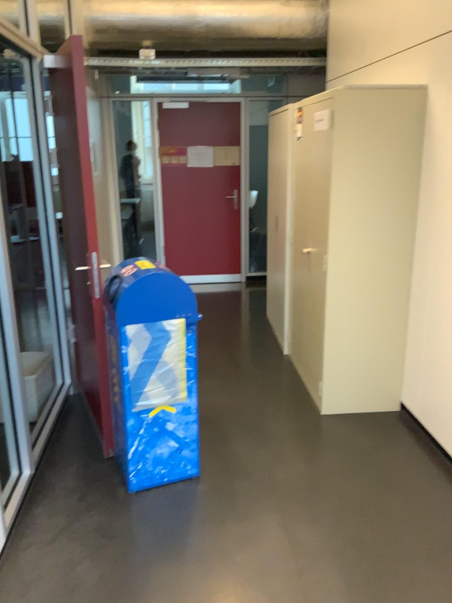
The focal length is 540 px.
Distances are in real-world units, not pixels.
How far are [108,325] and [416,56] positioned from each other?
2.21m

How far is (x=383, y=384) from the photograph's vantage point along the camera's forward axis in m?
3.39

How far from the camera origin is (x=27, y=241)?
132 inches

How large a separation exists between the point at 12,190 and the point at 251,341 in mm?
2282

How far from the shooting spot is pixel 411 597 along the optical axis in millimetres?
2002

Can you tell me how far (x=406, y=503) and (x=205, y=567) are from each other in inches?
39.3

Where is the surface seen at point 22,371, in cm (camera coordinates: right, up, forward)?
(-114, -39, 306)

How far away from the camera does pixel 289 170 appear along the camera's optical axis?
392 cm

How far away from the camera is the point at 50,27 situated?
420 cm

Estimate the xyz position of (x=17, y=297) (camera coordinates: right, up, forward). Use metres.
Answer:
(-1.29, 0.02, 3.37)

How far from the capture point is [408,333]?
320cm

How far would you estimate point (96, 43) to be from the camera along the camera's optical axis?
15.8ft

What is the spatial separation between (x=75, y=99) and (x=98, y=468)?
1838mm

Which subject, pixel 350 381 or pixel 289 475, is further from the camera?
pixel 350 381

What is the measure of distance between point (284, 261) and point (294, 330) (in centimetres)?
64

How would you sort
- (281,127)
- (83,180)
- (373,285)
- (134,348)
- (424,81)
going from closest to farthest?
(134,348) < (83,180) < (424,81) < (373,285) < (281,127)

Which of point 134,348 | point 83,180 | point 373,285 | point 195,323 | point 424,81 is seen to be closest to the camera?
point 134,348

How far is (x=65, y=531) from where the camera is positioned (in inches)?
93.0

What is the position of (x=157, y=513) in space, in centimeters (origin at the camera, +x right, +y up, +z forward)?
(-31, -97, 248)

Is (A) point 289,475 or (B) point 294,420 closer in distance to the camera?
(A) point 289,475

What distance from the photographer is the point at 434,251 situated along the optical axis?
9.37 feet

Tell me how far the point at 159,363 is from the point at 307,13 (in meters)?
3.72
